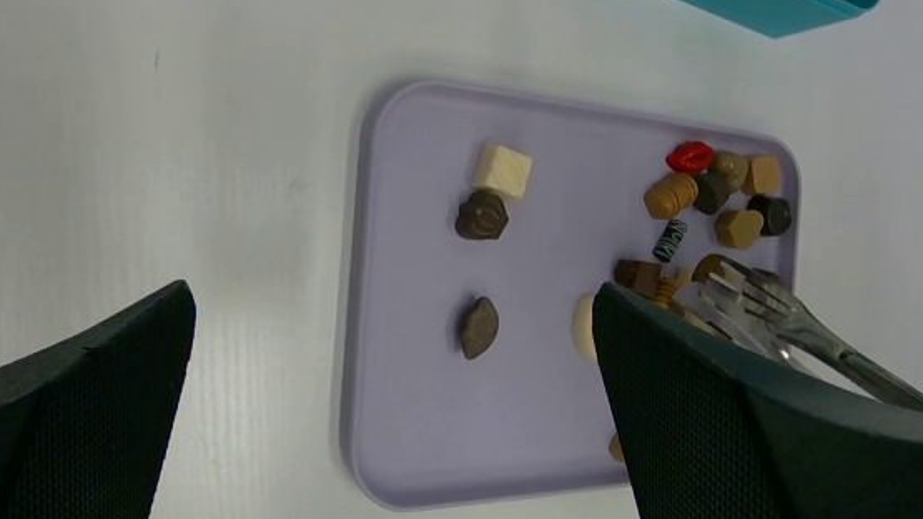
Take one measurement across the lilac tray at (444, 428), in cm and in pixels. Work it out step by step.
Actual size: about 22.2 cm
Edges: (549, 491), (587, 105)
Size in the image = sqrt((587 - 549)^2 + (491 - 105)^2) = 388 px
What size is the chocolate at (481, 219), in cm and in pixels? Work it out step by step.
Actual size: about 2.6 cm
Edges: (477, 240), (489, 191)
Size in the image = sqrt((489 - 477)^2 + (240 - 191)^2) = 50 px
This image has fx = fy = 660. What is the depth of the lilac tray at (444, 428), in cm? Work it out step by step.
Distance from the camera = focal length * actual size / size in the image = 660 * 22.2 / 388 = 37.8 cm
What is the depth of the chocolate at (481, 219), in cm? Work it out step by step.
Distance from the camera = focal length * actual size / size in the image = 660 * 2.6 / 50 = 34.3 cm
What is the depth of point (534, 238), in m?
0.366
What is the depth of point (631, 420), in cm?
12.7
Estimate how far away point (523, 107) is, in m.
0.362
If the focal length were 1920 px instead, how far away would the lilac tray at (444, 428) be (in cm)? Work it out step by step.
Distance from the camera = focal length * actual size / size in the image = 1920 * 22.2 / 388 = 109.9 cm
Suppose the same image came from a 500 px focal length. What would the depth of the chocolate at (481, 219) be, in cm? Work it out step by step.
Distance from the camera = focal length * actual size / size in the image = 500 * 2.6 / 50 = 26.0 cm
